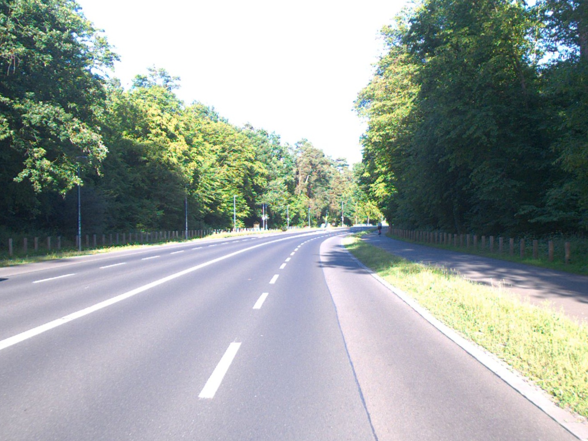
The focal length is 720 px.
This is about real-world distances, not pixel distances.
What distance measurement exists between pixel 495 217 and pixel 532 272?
58.0ft

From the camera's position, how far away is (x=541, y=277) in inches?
742

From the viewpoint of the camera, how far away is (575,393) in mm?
6416

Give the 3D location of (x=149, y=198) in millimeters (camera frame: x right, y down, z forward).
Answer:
(-13247, -1897, 66896)

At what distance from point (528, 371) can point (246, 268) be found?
16411 millimetres

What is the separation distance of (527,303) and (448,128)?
23634mm

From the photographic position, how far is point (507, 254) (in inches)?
1165

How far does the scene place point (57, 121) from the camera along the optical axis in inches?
1381

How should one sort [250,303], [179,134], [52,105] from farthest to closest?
[179,134] → [52,105] → [250,303]

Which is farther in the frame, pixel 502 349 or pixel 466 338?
pixel 466 338

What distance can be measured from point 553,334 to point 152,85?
75.2 meters

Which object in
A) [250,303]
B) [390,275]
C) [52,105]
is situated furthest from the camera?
[52,105]

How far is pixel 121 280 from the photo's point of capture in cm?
1892

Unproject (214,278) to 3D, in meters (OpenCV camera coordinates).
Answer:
(-2.16, 1.52, 19.77)

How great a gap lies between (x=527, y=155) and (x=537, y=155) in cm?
47

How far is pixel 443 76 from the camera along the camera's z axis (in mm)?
36273

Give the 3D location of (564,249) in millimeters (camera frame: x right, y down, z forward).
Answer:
(9625, 969, 25496)

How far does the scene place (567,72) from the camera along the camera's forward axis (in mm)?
21211

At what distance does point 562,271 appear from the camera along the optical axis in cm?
2074

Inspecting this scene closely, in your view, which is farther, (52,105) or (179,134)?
(179,134)

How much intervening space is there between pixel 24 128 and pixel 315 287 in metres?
22.6

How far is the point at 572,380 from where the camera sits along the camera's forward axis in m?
6.98
